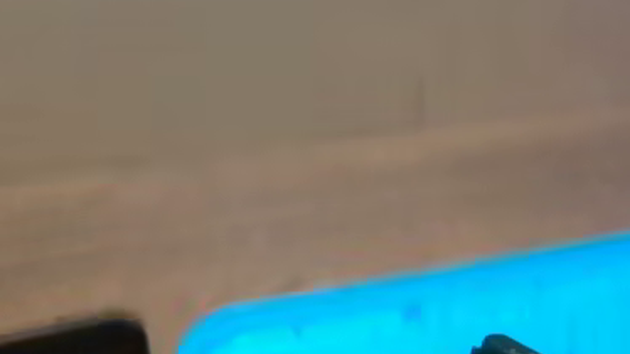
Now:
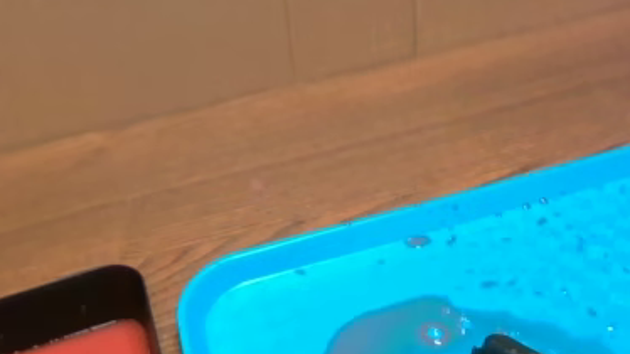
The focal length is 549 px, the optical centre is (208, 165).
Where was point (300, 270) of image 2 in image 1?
[298, 330]
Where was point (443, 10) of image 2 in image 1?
[449, 83]
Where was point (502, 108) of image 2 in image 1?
[502, 184]
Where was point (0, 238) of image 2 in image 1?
[2, 270]
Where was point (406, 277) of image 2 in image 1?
[402, 347]
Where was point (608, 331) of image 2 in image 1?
out of view
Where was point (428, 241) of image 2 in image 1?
[425, 313]
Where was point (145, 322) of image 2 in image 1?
out of view
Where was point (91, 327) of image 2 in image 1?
out of view
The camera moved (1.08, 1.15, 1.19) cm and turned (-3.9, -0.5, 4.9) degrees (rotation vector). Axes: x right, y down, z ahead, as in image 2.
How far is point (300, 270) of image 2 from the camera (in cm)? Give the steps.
Match in image 1: (298, 330)
Lens distortion: small
Corrected for the turn = (298, 330) rotated by (3.9, 0.5, -4.9) degrees = (313, 282)
Shift in x = 313 - 300 = 13 px
Pixels from centre = 313 - 208 = 105 px
Depth = (focal length * move right - pixels from centre * move ahead) / shift = (549 * 1.08 - 105 * 1.19) / 13 = (592.92 - 124.95) / 13 = 467.97 / 13 = 36.0 cm
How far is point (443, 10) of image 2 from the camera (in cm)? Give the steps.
Match in image 1: (449, 83)
Lens distortion: small
Corrected for the turn = (449, 83) rotated by (3.9, 0.5, -4.9) degrees = (448, 23)
Shift in y = 23 - 10 = 13 px
Pixels from centre = 23 - 165 = -142 px
Depth = (focal length * move down - pixels from centre * move ahead) / shift = (549 * 1.15 - (-142) * 1.19) / 13 = (631.35 - (-168.98)) / 13 = 800.33 / 13 = 61.6 cm
